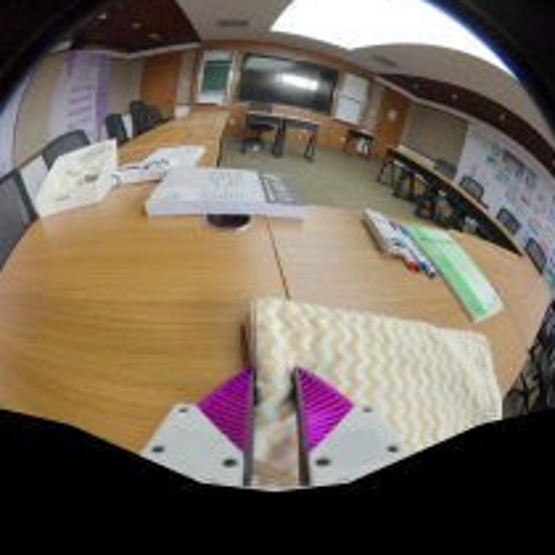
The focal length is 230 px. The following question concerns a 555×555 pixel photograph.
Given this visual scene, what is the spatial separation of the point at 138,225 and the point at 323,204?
89.99 inches

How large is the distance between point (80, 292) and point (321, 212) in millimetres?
440

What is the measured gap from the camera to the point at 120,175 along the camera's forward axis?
43.3cm

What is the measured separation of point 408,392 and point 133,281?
329 millimetres

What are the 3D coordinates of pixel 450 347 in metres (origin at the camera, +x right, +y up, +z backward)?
(0.215, -0.085, -0.216)

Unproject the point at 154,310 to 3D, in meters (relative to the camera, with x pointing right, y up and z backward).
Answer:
(-0.132, -0.035, -0.222)

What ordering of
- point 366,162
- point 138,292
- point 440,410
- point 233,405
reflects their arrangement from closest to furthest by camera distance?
1. point 233,405
2. point 440,410
3. point 138,292
4. point 366,162

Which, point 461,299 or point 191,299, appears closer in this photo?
point 191,299

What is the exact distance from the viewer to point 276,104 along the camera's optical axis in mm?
4298

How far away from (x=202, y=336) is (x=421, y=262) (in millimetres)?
383

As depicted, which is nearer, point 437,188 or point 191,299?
point 191,299

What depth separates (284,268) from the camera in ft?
1.003

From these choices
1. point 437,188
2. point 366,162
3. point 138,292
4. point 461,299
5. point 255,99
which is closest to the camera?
point 138,292

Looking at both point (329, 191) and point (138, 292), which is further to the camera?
point (329, 191)

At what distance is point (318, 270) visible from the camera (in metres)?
0.315

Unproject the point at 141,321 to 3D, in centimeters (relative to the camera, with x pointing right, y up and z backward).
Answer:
(-14.2, -4.5, -20.9)

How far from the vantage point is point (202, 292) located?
0.253 meters

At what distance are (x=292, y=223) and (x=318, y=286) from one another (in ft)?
0.494

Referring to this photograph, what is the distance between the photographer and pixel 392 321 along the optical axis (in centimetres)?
23.9

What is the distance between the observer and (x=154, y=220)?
1.123 ft

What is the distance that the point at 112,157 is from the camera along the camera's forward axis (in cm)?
40.0

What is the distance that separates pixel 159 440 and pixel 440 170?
192.10 inches

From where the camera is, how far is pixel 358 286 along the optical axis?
30.4cm
